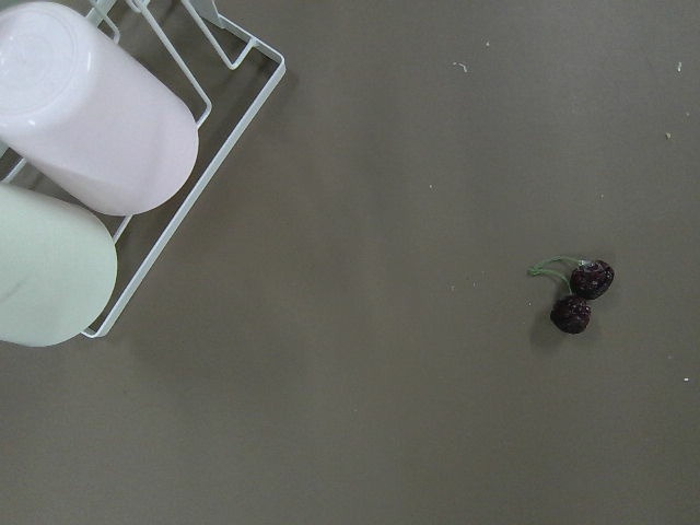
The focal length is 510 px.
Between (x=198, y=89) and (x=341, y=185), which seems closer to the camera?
(x=198, y=89)

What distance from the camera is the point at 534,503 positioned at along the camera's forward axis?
0.34 meters

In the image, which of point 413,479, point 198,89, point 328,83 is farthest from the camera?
point 328,83

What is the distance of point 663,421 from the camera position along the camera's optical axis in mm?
354

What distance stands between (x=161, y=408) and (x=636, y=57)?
424 millimetres

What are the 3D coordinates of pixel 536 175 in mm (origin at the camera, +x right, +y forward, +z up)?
(134, 366, 65)

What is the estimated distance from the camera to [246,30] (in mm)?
365

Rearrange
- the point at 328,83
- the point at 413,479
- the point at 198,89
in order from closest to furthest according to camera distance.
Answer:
the point at 198,89
the point at 413,479
the point at 328,83

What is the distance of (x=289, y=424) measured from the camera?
342 mm

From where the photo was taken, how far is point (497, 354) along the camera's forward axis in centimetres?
35.3

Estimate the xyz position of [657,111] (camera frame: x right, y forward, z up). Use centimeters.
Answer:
(22.8, 37.5, 11.5)

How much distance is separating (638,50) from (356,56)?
0.21 m

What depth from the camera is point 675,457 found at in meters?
0.35

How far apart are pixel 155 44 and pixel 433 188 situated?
22.2 cm

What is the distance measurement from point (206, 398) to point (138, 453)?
0.183 feet

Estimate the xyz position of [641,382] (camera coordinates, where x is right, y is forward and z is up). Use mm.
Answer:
(204, 356, -82)

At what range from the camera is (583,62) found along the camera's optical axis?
37.6 centimetres

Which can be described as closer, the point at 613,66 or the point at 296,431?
the point at 296,431

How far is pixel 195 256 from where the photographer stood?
349mm

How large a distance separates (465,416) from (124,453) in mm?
229

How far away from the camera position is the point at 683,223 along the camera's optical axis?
1.209 feet

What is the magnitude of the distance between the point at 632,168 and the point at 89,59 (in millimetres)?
353
